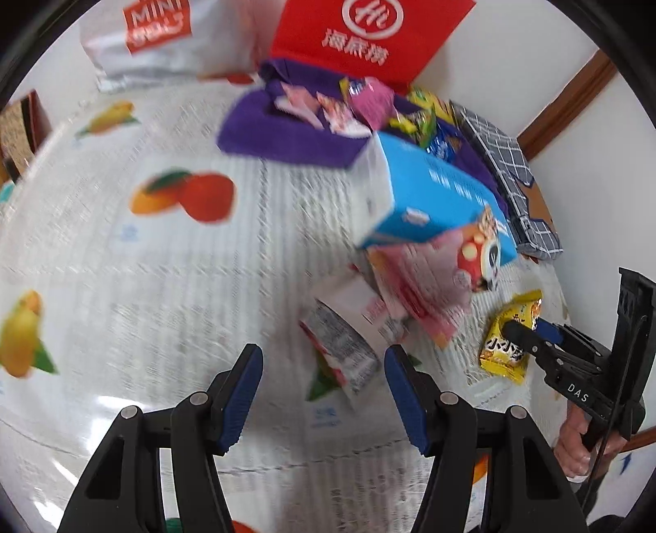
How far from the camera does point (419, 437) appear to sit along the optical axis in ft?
0.213

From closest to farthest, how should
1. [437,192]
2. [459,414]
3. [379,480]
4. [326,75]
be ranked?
[459,414]
[379,480]
[437,192]
[326,75]

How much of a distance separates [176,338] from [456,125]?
0.543 m

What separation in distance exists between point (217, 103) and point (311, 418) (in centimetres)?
30.8

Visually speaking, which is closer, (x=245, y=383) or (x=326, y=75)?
(x=245, y=383)

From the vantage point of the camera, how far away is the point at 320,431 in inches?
4.88

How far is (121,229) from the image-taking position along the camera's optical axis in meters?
0.128

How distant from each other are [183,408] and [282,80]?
0.336m

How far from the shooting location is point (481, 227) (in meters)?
0.128

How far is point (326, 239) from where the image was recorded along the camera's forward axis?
181 mm

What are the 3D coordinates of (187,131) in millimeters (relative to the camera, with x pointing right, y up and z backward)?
(-128, 143, -179)

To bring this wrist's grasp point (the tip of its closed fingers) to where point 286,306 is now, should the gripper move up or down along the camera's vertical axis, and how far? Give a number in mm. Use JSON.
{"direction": "up", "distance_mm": 21}

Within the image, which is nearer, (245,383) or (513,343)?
(245,383)

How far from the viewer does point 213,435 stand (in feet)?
0.197

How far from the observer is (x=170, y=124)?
0.577 ft

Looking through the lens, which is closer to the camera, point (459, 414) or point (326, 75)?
point (459, 414)

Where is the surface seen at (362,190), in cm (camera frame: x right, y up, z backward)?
(3.0, 7.3, -18.6)

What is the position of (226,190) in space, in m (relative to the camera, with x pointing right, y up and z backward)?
(-0.072, 0.070, -0.169)

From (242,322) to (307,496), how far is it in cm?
11.1

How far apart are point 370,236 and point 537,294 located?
171mm

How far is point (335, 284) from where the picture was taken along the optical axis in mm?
157

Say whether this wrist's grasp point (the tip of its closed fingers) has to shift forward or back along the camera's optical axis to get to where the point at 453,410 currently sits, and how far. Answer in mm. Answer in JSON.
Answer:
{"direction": "back", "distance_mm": 65}

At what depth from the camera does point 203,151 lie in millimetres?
176

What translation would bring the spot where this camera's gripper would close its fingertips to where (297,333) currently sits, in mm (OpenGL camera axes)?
(-15, 6, -15)

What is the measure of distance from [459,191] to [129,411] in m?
0.242

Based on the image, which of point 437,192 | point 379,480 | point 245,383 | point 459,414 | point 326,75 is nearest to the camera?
point 459,414

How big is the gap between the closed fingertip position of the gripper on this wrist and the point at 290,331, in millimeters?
25
